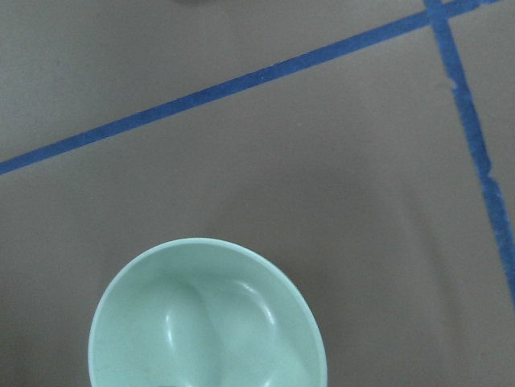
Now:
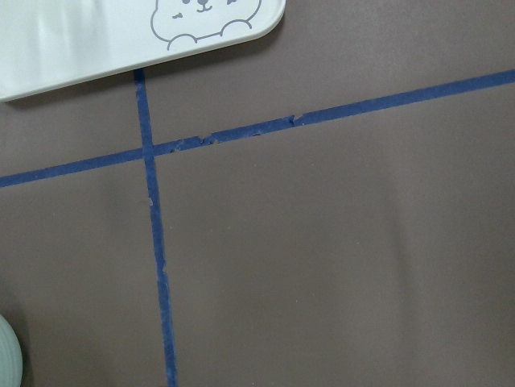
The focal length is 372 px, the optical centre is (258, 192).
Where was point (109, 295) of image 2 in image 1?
[408, 221]
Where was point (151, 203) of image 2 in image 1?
[454, 85]
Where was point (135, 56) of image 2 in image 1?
out of view
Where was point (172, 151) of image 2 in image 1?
[476, 7]
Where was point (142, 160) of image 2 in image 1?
[428, 27]
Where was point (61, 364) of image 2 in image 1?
[347, 321]
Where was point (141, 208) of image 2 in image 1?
[438, 94]
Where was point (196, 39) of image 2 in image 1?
out of view
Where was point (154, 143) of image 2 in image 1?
[443, 1]
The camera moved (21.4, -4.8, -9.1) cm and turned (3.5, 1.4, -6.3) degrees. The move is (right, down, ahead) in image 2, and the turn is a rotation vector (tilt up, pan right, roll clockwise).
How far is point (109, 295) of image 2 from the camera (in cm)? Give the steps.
In image 1: (408, 221)
Lens distortion: small
Without the rotation = (408, 221) rotated by (-3.5, -1.4, 6.3) degrees = (393, 259)
Disparity in x = 393 − 109 = 284 px
Pixels from centre = 393 − 258 = 135 px
Depth = (focal length × move right − pixels from centre × move ahead) / disparity = (372 × 21.4 − 135 × (-9.1)) / 284 = (7960.8 − (-1228.5)) / 284 = 9189.3 / 284 = 32.4 cm
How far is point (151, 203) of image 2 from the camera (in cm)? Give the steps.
In image 1: (454, 85)
Lens distortion: small
Without the rotation = (454, 85) rotated by (-3.5, -1.4, 6.3) degrees = (449, 131)
Disparity in x = 449 − 151 = 298 px
Pixels from centre = 449 − 258 = 191 px
Depth = (focal length × move right − pixels from centre × move ahead) / disparity = (372 × 21.4 − 191 × (-9.1)) / 298 = (7960.8 − (-1738.1)) / 298 = 9698.9 / 298 = 32.5 cm
